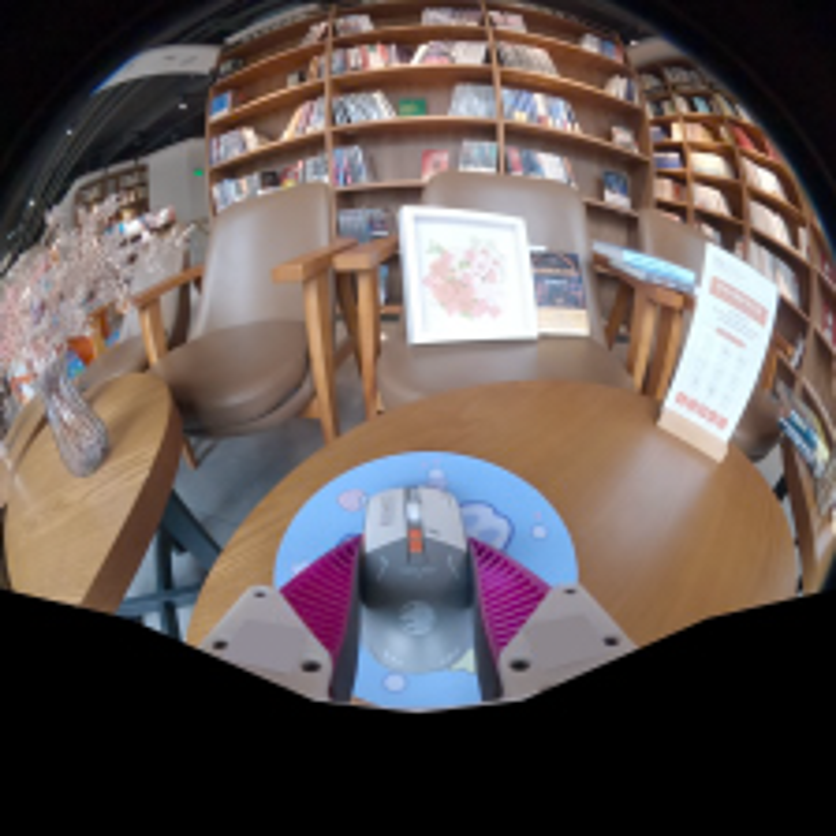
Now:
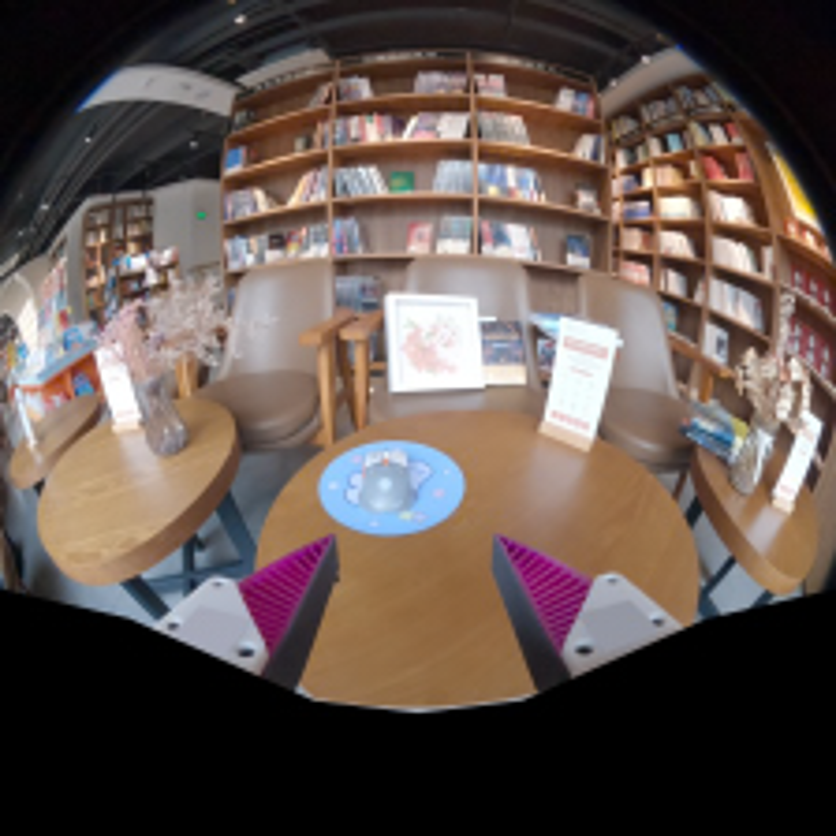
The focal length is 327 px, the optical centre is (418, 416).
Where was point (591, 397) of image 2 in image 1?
[737, 381]
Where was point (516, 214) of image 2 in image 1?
[547, 145]
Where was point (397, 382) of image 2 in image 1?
[419, 328]
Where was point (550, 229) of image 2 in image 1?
[584, 164]
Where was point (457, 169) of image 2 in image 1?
[477, 95]
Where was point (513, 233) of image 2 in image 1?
[545, 162]
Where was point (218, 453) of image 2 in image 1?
[138, 471]
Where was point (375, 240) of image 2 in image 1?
[383, 170]
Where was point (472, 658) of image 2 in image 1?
out of view
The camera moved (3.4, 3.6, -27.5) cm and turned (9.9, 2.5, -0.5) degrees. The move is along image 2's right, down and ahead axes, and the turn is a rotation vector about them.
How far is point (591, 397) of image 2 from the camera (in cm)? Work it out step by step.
Same point in image 1: (737, 381)
Lens distortion: too large to triangulate
Depth by eye ~ 49.9 cm
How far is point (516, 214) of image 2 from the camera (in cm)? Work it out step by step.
Same point in image 1: (547, 145)
Lens distortion: too large to triangulate
Depth by eye ~ 176.9 cm
